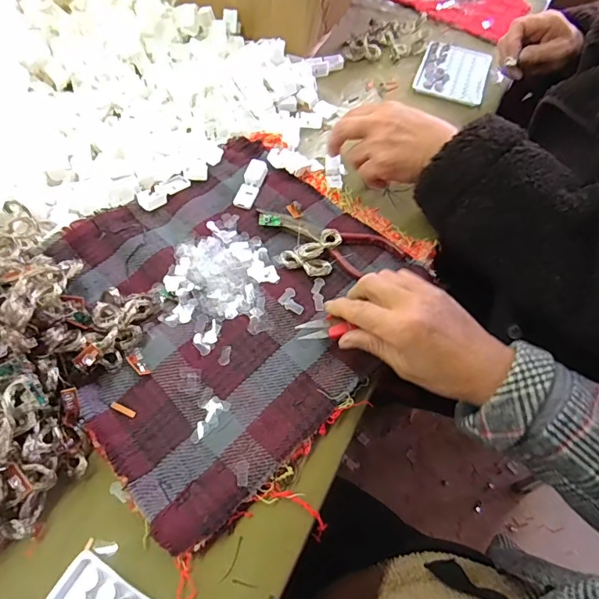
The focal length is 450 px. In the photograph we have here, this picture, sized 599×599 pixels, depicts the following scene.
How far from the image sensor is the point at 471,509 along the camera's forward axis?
41.26 inches

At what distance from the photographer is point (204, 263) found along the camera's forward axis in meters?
0.425

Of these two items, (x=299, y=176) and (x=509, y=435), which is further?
(x=299, y=176)

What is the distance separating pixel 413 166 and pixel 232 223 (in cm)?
18.7

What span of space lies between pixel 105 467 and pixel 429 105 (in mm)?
579

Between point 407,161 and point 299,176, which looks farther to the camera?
point 299,176

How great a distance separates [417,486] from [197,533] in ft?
2.912

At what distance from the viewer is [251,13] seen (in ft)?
1.951

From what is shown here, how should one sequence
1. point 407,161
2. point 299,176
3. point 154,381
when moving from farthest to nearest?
point 299,176 > point 407,161 > point 154,381

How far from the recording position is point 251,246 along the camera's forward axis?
44.1 centimetres

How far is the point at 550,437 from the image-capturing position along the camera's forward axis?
319mm

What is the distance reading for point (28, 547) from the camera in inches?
12.54

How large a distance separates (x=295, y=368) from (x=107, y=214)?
238mm

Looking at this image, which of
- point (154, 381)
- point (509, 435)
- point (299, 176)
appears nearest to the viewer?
point (509, 435)

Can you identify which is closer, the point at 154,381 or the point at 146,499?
the point at 146,499

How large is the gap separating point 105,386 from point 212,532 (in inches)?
5.57

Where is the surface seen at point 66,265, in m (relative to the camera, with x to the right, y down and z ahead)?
(-0.201, -0.029, 0.389)

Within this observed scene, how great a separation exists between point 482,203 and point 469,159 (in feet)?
0.134

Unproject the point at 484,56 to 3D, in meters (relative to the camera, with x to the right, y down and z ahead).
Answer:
(0.271, -0.355, 0.661)

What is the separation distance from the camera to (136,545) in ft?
1.061

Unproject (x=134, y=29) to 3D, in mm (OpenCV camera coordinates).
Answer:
(-211, -345, 577)

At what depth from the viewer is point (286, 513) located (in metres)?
0.337

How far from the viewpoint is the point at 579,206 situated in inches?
14.53
